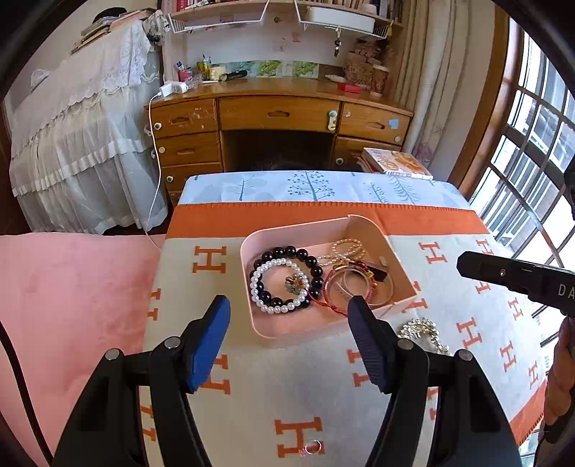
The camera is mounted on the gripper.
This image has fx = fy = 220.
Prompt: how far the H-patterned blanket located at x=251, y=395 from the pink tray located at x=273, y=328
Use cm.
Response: 7.8 centimetres

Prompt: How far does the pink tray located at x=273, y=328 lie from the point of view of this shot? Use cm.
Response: 22.9 centimetres

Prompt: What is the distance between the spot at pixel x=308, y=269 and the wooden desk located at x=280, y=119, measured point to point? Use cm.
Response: 74.9 centimetres

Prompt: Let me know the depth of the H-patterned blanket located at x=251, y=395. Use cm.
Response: 18.2 centimetres

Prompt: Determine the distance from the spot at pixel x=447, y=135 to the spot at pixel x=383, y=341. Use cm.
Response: 106.1 centimetres

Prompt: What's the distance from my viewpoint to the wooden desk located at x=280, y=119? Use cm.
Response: 79.8 centimetres

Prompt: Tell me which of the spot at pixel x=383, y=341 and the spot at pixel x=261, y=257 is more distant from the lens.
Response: the spot at pixel x=261, y=257

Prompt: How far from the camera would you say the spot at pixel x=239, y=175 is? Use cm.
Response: 41.3 centimetres

